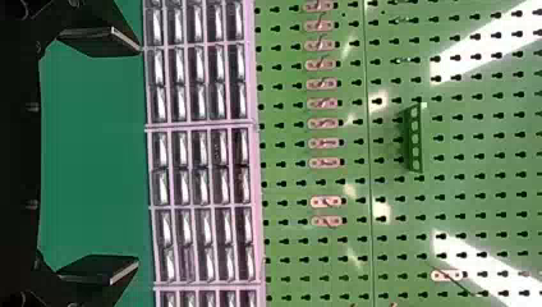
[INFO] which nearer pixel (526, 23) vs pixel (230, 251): pixel (230, 251)
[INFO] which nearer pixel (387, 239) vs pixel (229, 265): pixel (229, 265)
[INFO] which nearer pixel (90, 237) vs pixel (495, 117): pixel (90, 237)
